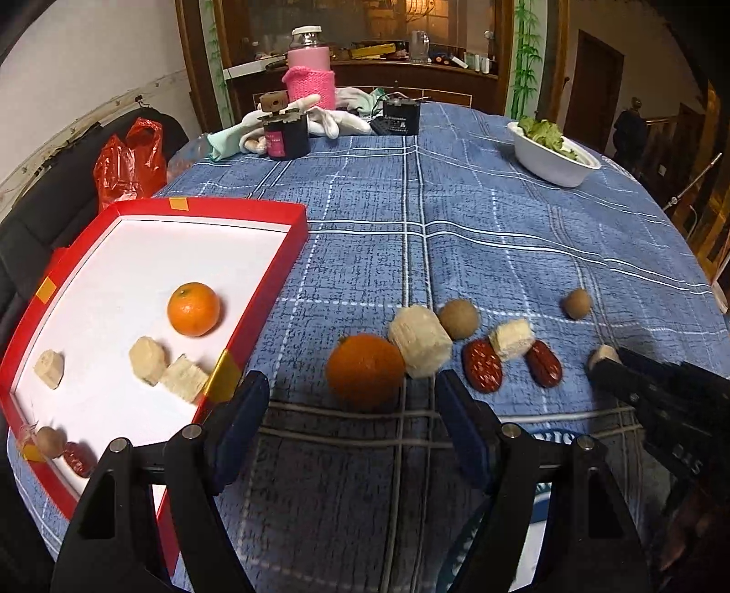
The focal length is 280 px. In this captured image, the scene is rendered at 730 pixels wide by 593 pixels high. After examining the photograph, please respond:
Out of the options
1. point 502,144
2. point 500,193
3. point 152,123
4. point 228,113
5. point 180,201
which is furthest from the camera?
point 228,113

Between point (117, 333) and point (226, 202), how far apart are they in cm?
13.9

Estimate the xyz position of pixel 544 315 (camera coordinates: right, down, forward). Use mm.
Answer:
(132, 11, 160)

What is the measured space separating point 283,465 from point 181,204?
236 millimetres

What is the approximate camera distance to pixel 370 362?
0.383 feet

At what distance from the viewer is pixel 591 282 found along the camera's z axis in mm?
177

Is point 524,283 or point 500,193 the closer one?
point 524,283

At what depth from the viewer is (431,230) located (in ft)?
0.705

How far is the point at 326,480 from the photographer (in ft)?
0.360

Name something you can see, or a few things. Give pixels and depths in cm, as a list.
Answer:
- small chunk (512, 339): 13.1 cm
- red bag (130, 159): 53.6 cm
- pink bottle (309, 69): 32.2 cm
- pale chunk (420, 340): 12.9 cm
- red tray (256, 207): 20.9 cm

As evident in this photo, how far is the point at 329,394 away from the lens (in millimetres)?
138

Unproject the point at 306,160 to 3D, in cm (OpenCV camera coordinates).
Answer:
(-5.6, -16.9, 31.1)

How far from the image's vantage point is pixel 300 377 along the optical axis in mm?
145

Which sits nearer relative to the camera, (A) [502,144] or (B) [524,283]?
(B) [524,283]

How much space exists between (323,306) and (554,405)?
154 millimetres

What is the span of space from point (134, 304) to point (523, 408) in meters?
0.273

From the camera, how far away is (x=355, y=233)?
21.6cm

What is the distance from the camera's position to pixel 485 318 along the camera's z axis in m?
0.162
